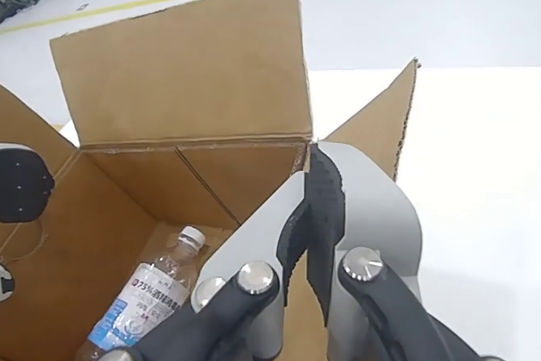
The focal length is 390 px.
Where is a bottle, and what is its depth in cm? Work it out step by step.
Location: (157, 289)
Endpoints: (75, 356), (198, 254)
Size in pixels = √((198 − 75)² + (356 − 254)²) = 160 px
Actual size ≈ 17.6 cm
Depth = focal length × actual size ÷ size in pixels = 390 × 17.6 ÷ 160 = 42.9 cm
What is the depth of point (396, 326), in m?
0.073
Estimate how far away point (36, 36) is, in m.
3.455
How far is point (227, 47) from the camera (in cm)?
32.0
